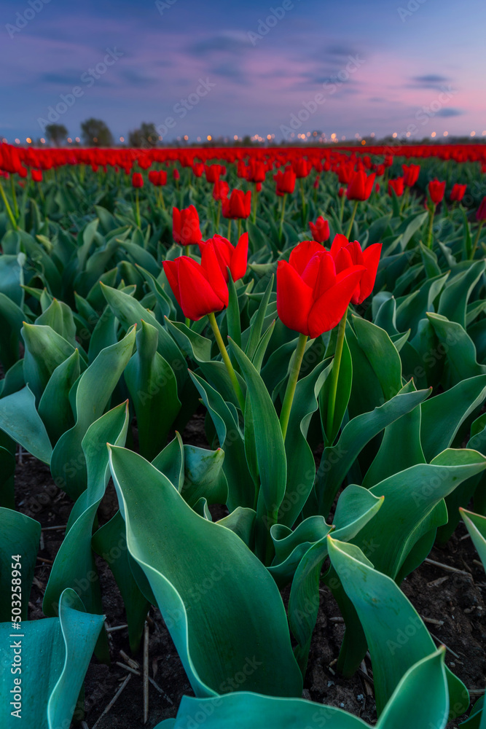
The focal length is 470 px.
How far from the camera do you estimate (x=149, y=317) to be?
1.42 metres

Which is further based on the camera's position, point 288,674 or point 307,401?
point 307,401

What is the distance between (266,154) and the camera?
409 inches

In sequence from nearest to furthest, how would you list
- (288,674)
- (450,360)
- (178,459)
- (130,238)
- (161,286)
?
(288,674) < (178,459) < (450,360) < (161,286) < (130,238)

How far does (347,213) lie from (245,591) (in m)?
4.14

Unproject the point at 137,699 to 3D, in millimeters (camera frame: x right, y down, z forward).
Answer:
(-233, 738, 1025)

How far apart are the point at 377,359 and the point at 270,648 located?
0.77 metres

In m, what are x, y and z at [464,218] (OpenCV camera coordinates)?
(1.20, -0.79, 2.52)

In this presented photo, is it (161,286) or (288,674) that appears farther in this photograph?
(161,286)

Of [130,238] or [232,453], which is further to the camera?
[130,238]

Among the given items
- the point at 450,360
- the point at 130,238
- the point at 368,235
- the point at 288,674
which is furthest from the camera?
the point at 130,238

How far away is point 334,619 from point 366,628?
0.63 meters

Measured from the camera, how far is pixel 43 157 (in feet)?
22.9

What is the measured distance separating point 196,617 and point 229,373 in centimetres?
50

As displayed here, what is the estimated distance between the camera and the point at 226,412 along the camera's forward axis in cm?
109

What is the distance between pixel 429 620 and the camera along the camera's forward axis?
3.92 ft

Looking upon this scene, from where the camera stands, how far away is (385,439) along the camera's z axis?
1.04 m

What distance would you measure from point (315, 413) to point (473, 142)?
33.8m

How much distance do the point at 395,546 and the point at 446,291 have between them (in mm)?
1143

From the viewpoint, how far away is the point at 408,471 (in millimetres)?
769

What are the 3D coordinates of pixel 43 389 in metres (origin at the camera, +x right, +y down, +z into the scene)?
(-0.58, 0.07, 1.36)

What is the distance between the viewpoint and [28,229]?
3.88 m

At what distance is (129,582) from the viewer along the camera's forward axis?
0.99 meters
